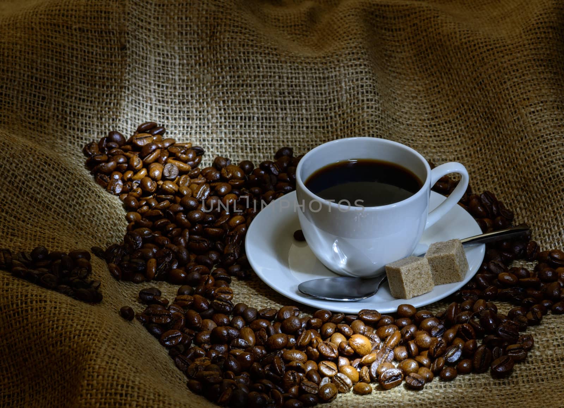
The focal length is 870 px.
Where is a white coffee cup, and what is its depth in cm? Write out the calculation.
Pixel: (370, 225)
Opposite edges: (304, 234), (466, 171)
Apparent size = sqrt((466 - 304)**2 + (234 - 171)**2) = 174 px
Real size ~ 10.2 cm
Depth = focal length * real size / apparent size = 870 * 10.2 / 174 = 51.0 cm
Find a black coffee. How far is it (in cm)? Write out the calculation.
Pixel: (363, 183)
Opposite edges: (306, 181), (421, 184)
Apparent size = sqrt((421 - 306)**2 + (184 - 181)**2) = 115 px
Real size ~ 7.0 cm
Depth = focal length * real size / apparent size = 870 * 7.0 / 115 = 53.0 cm
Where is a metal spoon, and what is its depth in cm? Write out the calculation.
Pixel: (374, 284)
Opposite edges: (301, 291), (528, 227)
Apparent size = sqrt((528 - 301)**2 + (291 - 227)**2) = 236 px
Real size ~ 14.1 cm
Depth = focal length * real size / apparent size = 870 * 14.1 / 236 = 52.0 cm
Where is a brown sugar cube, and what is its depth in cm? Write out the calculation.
Pixel: (447, 261)
Opposite edges: (444, 241), (451, 283)
Apparent size = sqrt((451 - 444)**2 + (283 - 241)**2) = 43 px
Real size ~ 2.5 cm
Depth = focal length * real size / apparent size = 870 * 2.5 / 43 = 50.6 cm
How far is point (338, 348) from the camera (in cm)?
48.8
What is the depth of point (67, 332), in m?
0.46
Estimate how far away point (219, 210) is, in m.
0.60
